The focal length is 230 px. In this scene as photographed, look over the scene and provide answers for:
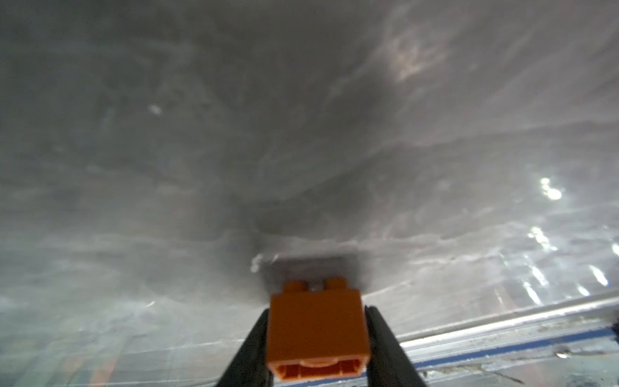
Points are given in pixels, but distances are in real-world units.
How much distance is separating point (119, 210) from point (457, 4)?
0.08m

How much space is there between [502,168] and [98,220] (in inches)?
3.96

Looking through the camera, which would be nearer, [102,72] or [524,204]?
[102,72]

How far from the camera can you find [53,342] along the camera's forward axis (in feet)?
0.40

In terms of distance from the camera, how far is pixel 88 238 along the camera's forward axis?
0.07 meters

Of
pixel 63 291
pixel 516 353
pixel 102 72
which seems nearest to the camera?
pixel 102 72

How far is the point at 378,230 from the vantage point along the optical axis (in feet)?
0.23

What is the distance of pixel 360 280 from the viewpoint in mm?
91

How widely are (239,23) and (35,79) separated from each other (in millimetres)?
34

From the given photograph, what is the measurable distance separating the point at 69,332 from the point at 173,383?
136 mm

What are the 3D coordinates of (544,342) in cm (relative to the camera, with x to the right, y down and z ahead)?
(16.2, 9.6, 16.3)

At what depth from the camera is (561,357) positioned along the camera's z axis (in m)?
0.19

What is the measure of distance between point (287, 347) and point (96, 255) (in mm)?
63

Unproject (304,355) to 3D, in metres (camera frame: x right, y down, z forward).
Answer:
(-0.001, 0.044, 0.069)

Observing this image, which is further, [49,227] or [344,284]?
[344,284]

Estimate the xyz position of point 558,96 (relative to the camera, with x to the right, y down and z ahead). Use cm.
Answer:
(4.7, -1.7, 4.3)

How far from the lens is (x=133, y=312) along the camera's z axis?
0.10 m

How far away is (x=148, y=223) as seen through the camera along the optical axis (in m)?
0.06

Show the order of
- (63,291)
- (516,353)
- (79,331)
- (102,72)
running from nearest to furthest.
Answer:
(102,72), (63,291), (79,331), (516,353)

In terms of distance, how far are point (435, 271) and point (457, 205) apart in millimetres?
36

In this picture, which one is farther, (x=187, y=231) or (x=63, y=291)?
(x=63, y=291)

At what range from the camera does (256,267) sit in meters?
0.08

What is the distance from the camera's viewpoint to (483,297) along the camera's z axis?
10.9cm
